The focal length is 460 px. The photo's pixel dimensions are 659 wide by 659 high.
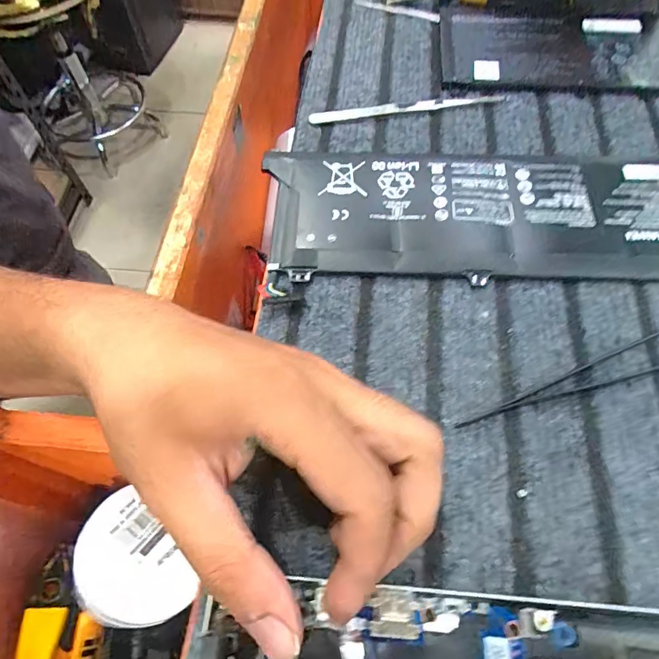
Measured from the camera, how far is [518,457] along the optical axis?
0.203 m

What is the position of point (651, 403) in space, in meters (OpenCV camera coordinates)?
(0.149, 0.034, 0.212)

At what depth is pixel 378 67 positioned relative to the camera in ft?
1.108

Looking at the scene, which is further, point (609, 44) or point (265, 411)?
point (609, 44)

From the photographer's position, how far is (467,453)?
0.672 ft

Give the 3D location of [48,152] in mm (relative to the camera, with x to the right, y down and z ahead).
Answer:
(-739, -466, 1206)

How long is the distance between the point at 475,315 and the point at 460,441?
0.067 metres

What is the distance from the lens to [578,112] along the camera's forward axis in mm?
305

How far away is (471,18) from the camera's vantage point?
1.144 ft

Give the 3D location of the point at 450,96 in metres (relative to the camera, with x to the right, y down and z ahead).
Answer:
(0.083, -0.160, 0.314)

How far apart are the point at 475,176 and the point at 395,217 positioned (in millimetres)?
58

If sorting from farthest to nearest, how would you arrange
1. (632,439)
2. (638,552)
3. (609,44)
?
(609,44)
(632,439)
(638,552)

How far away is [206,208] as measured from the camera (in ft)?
0.966

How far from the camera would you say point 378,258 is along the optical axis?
248 mm

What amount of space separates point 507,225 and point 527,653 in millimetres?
199

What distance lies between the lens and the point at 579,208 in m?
0.259

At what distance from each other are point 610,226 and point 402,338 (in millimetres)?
136

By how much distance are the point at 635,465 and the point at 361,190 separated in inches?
7.67

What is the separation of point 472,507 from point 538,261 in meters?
0.134

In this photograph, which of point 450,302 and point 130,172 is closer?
point 450,302

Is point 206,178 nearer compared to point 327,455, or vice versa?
point 327,455

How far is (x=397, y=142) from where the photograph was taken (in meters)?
0.296

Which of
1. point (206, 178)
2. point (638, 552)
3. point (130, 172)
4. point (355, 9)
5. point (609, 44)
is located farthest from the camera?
point (130, 172)
